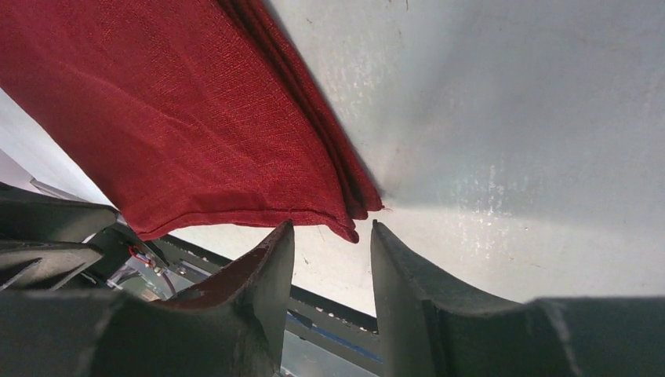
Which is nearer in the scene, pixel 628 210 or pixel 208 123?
pixel 628 210

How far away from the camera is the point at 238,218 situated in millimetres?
228

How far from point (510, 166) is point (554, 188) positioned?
1.5 centimetres

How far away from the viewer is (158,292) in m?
0.88

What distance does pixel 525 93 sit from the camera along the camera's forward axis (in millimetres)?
91

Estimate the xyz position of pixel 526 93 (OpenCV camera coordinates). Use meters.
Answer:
(0.052, -0.026, 0.091)

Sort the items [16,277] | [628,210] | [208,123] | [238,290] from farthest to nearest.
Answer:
[16,277]
[208,123]
[628,210]
[238,290]

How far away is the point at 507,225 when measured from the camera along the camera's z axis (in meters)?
0.13

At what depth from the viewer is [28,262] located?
233mm

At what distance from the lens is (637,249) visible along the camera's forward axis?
10.8 centimetres

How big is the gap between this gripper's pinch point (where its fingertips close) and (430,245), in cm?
4.9

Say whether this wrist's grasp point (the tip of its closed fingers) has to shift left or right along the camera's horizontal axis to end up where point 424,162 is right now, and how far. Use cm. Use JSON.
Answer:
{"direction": "right", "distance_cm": 3.5}

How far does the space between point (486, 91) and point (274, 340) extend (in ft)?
0.31

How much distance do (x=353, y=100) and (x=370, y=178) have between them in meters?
0.04

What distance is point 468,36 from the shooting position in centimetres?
8.8

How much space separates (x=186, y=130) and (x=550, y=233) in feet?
0.60

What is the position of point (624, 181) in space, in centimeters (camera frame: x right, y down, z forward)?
(8.2, -0.2, 9.5)

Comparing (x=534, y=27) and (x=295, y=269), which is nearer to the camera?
(x=534, y=27)

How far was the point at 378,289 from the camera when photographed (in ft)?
0.39

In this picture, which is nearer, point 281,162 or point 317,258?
point 281,162

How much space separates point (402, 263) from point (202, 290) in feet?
0.17

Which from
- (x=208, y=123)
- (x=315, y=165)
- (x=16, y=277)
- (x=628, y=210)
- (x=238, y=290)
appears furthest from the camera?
(x=16, y=277)

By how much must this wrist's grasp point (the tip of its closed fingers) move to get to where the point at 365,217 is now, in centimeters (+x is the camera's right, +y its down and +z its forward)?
(1.6, -0.3, 1.5)

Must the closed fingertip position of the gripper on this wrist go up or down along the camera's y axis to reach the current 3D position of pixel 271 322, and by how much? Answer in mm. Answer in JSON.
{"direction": "down", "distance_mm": 20}

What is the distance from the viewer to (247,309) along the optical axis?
67 mm

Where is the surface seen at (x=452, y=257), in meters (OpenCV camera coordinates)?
(0.055, 0.032, 0.159)
